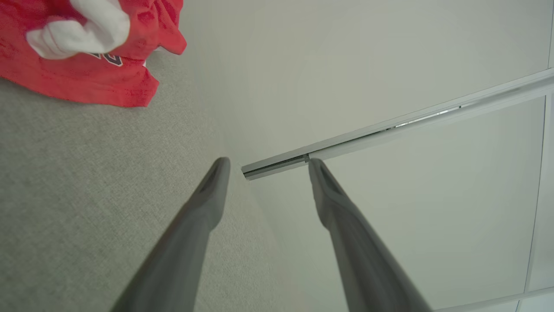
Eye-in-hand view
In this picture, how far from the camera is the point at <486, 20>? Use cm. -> 54.3
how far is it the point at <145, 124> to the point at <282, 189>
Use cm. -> 63.8
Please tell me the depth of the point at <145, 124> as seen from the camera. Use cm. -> 22.1
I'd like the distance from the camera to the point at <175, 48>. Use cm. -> 25.5
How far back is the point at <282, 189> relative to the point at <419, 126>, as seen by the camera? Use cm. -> 13.6
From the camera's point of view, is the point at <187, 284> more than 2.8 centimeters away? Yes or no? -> Yes
